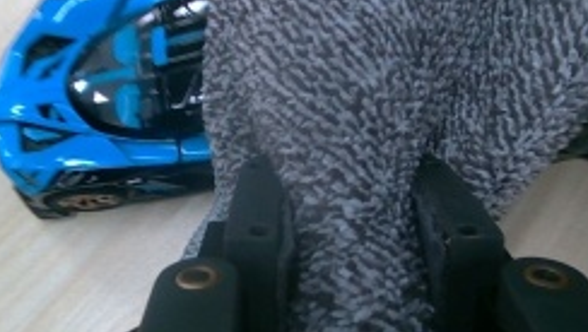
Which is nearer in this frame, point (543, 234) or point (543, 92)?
point (543, 92)

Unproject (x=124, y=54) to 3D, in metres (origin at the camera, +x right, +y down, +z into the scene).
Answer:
(-0.049, -0.033, 0.151)

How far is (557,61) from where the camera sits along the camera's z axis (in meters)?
0.094

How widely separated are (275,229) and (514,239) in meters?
0.101

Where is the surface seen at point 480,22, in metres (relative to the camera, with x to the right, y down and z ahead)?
(0.034, -0.026, 0.096)

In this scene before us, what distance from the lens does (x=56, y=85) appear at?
0.153 m

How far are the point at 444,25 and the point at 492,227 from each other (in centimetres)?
3.9

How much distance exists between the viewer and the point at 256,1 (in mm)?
97

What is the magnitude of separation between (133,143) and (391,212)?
0.281ft

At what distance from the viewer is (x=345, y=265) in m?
0.082

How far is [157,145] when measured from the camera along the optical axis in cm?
14.4

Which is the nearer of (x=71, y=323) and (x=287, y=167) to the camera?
(x=287, y=167)

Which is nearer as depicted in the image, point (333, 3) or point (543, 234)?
point (333, 3)

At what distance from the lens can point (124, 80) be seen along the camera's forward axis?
14.9 cm

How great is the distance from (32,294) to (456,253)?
0.135 metres

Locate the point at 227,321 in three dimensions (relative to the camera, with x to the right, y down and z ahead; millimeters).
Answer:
(-8, 19, 63)

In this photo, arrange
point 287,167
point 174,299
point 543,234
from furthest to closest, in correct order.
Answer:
point 543,234 > point 287,167 > point 174,299

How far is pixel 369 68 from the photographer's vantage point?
9.1 centimetres

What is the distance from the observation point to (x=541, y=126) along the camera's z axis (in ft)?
0.309

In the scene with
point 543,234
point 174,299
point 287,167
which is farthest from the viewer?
point 543,234

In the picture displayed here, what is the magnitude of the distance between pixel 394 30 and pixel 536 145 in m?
0.033

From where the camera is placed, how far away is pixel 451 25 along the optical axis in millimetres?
94

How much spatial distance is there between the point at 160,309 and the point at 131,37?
0.356 ft
